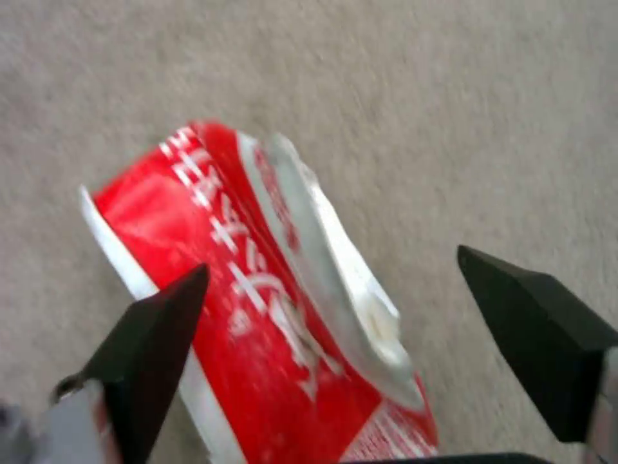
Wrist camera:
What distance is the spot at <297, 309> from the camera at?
About 12.6 centimetres.
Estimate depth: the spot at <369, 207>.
Depth: 16.8 centimetres.
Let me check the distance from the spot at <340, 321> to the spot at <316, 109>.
It's about 11.0 centimetres.
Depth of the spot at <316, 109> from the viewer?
Depth: 18.2 centimetres.
